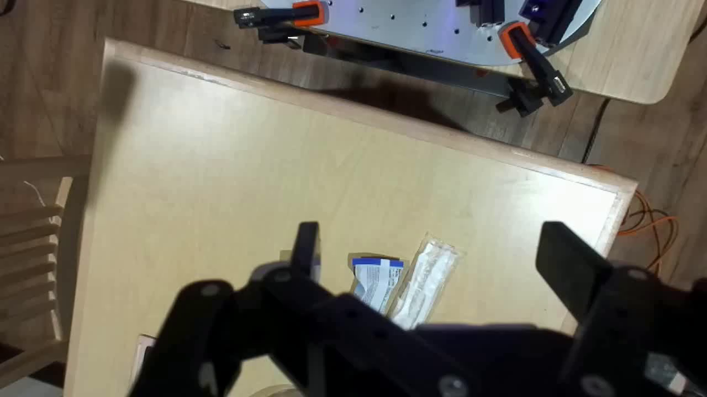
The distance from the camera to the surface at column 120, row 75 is 58.6 cm.
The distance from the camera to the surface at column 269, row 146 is 57.3 cm.
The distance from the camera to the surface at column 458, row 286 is 57.6 cm.
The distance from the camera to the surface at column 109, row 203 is 62.5 cm.
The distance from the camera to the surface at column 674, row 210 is 124.7 cm.
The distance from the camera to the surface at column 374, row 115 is 54.7 cm.
